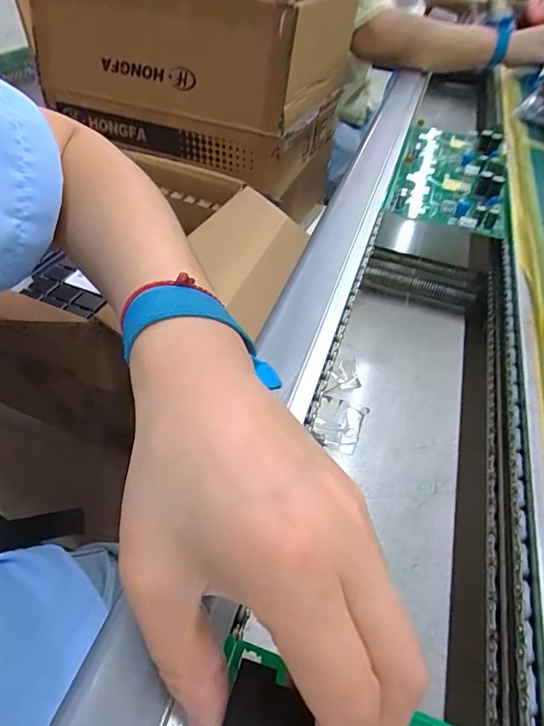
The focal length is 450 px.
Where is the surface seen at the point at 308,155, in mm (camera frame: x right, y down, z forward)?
(58, -330, 734)

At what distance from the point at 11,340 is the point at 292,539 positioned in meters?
0.389

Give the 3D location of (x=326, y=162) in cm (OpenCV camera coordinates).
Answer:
(10.3, -37.9, 87.4)

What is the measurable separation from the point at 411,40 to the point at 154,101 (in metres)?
0.487

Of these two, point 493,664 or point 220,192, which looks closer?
point 493,664

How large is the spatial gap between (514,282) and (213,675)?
1.236ft

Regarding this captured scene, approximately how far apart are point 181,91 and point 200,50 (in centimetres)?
6.0

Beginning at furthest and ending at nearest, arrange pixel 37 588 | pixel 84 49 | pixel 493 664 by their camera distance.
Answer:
pixel 84 49, pixel 37 588, pixel 493 664

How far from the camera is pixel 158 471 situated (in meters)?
0.138

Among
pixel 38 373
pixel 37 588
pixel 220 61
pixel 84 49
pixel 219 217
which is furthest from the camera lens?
pixel 84 49

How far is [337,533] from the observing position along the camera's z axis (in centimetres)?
12.1

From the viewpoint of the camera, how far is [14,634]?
0.938 feet

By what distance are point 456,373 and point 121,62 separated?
602mm

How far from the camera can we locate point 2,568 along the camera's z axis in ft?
1.031

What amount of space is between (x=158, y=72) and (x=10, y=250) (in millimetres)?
526

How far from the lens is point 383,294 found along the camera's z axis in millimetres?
539

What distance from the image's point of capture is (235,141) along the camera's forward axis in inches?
24.76

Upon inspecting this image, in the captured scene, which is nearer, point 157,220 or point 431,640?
point 157,220

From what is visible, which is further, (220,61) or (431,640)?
(220,61)

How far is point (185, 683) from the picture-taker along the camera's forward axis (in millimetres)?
132

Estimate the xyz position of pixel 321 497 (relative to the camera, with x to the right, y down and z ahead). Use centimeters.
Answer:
(1.4, 3.8, 12.7)

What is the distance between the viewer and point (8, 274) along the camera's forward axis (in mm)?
230

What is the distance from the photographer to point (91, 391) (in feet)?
1.384
